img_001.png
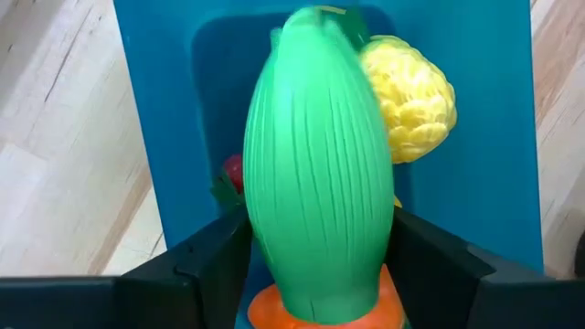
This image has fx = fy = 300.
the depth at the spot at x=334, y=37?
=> 3.2 inches
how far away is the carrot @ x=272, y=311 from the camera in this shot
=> 5.0 inches
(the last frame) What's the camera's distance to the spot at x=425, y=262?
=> 3.0 inches
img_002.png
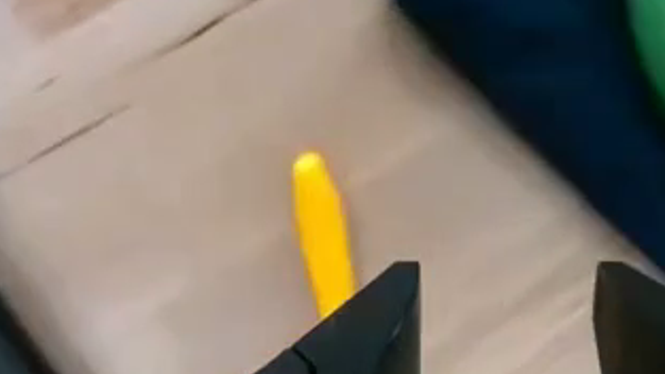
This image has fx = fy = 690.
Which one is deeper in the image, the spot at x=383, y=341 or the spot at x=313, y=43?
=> the spot at x=313, y=43
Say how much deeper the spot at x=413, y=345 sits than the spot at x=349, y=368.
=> 0.8 inches
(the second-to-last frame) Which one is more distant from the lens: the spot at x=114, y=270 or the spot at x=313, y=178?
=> the spot at x=114, y=270
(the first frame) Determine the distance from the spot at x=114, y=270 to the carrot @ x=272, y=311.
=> 3.2 inches
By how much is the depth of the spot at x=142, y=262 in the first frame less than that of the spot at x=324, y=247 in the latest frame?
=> 3.2 inches
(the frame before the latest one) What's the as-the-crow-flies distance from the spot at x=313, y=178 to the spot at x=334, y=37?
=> 1.5 inches
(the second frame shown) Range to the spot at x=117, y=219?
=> 9.2 inches
